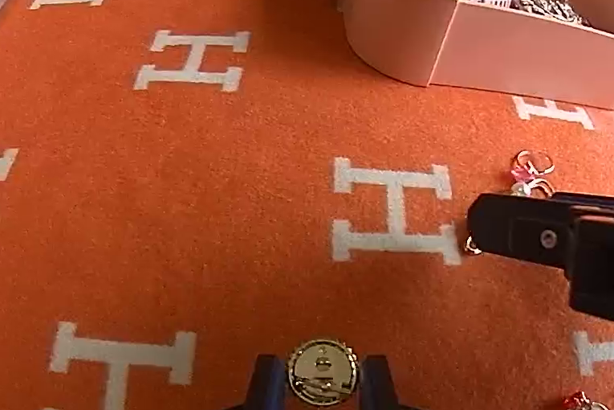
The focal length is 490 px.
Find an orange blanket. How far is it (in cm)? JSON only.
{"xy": [209, 228], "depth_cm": 16.3}
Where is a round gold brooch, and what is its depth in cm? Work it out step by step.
Pixel: (323, 377)
Edges: (321, 338), (321, 407)
Span in the image = 407 - 338 = 69 px
True span: about 1.7 cm
Depth = focal length * true span / span in the image = 490 * 1.7 / 69 = 12.1 cm
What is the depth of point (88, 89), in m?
0.191
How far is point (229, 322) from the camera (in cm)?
14.7
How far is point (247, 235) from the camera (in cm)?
16.4
